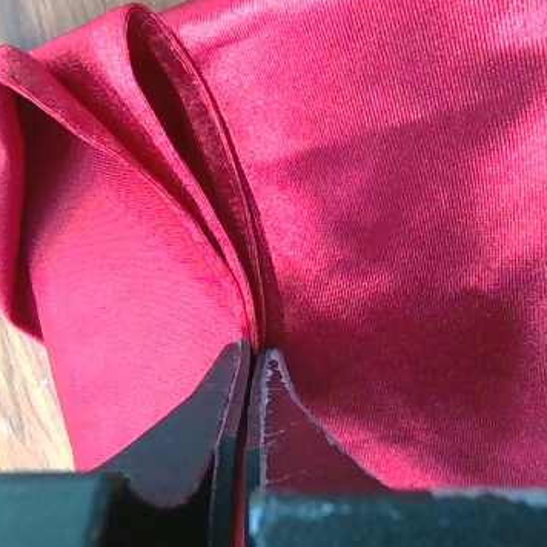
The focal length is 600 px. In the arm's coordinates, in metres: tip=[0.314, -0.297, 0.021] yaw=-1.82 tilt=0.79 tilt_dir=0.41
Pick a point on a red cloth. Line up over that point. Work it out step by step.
Red cloth: pixel (344, 162)
Spot straight below the gripper: (270, 352)
Offset right in the image: about 0.022 m
Offset up in the image: about 0.050 m
Image right, in the arm's axes = (cos(yaw), sin(yaw)) = (cos(-1.82), sin(-1.82)) = (-0.247, -0.969)
Image up, in the arm's axes = (-sin(yaw), cos(yaw)) = (0.969, -0.247)
Move = offset right * image right + offset up * image up = 0.022 * (-0.247, -0.969) + 0.050 * (0.969, -0.247) = (0.043, -0.034) m
New position = tip + move = (0.314, -0.297) + (0.043, -0.034) = (0.357, -0.331) m
Distance to move = sqrt(0.043^2 + (-0.034)^2) = 0.055 m
Lined up before moving (within 0.02 m)? 0.055 >= 0.02, so no
